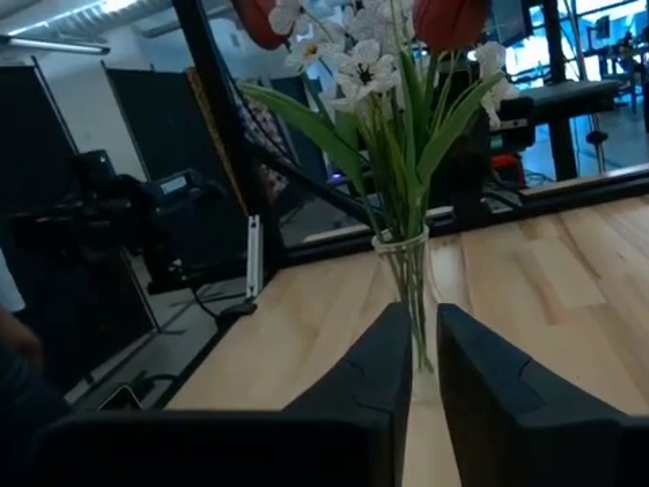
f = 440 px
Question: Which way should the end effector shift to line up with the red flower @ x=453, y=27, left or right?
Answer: right

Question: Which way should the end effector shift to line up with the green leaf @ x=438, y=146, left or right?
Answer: right

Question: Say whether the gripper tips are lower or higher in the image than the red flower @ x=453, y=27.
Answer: lower

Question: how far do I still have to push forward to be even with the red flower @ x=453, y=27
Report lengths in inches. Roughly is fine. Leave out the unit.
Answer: 5

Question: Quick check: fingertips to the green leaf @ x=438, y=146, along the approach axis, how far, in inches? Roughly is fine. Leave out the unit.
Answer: 7

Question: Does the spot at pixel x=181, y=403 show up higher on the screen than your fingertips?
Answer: no

